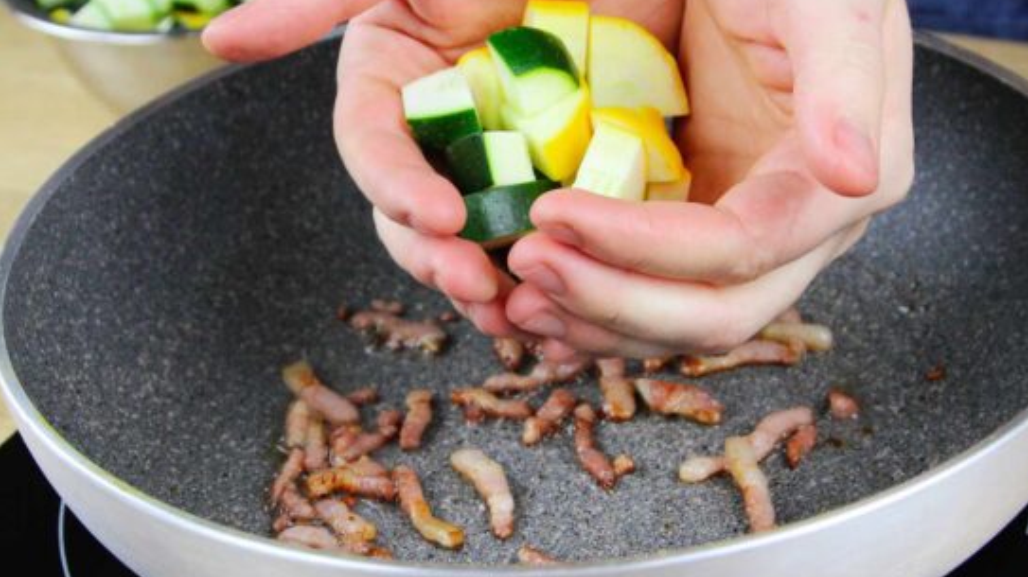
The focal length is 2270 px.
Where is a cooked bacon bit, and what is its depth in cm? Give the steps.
Pixel: (756, 439)
Opposite edges: (680, 479), (811, 411)
Apparent size = sqrt((811 - 680)^2 + (479 - 411)^2) = 148 px
True size: about 3.7 cm
Distance = focal length * true size / apparent size = 2270 * 3.7 / 148 = 56.8 cm
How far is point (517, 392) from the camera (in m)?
0.605
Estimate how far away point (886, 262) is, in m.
0.634
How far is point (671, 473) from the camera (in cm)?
57.0
